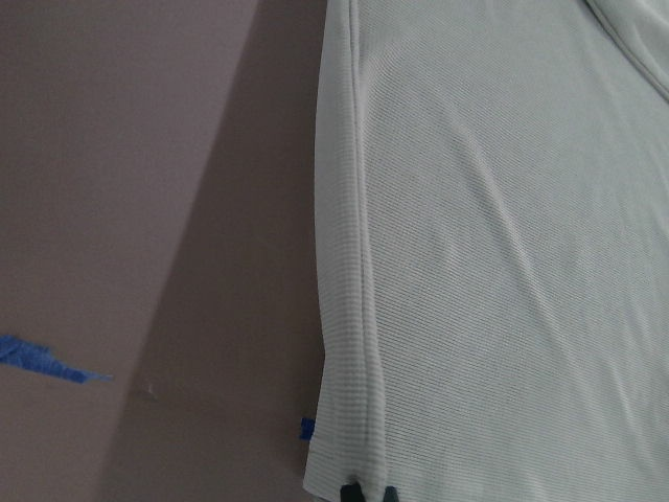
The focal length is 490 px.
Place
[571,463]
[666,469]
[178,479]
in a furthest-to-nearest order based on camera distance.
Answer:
1. [666,469]
2. [571,463]
3. [178,479]

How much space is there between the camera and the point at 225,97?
232 millimetres

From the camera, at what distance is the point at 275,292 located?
0.237 meters

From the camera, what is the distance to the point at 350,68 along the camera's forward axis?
22.7 centimetres

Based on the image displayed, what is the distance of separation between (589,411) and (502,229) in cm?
14.3

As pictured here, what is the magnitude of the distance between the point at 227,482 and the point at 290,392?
0.048 meters

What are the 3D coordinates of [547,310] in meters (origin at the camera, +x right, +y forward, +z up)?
(0.140, 0.320, -0.037)

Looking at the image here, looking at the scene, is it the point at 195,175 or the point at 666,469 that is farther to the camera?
the point at 666,469

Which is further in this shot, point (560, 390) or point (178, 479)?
point (560, 390)

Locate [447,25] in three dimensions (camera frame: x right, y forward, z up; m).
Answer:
(0.069, 0.299, 0.140)

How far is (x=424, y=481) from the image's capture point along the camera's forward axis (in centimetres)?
26.8

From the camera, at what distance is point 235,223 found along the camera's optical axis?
0.230 m

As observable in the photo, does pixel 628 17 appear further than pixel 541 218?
Yes

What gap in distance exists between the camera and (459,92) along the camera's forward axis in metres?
0.299

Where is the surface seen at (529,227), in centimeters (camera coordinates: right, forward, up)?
(12.7, 31.8, 1.7)

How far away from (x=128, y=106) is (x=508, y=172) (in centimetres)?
22.6

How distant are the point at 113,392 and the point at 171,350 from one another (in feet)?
0.092

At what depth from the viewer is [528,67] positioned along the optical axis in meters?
0.328

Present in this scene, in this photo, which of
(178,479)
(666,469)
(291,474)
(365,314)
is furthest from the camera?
(666,469)

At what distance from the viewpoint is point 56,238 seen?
197mm

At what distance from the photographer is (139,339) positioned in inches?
8.19

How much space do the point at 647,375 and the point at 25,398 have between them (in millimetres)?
398
